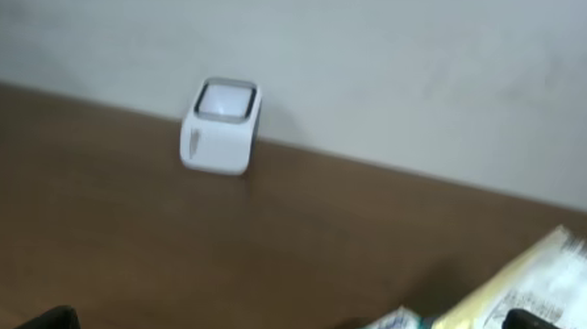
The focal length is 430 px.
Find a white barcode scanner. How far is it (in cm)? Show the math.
Location: (220, 120)
Opposite edges: (184, 119), (254, 131)
Size in pixels = sqrt((254 - 184)^2 + (131 - 119)^2) = 71 px
True size: about 8.9 cm
Distance = focal length * true size / size in pixels = 430 * 8.9 / 71 = 53.9 cm
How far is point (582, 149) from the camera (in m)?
0.560
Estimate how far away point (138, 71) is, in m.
0.687
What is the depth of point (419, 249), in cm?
45.7
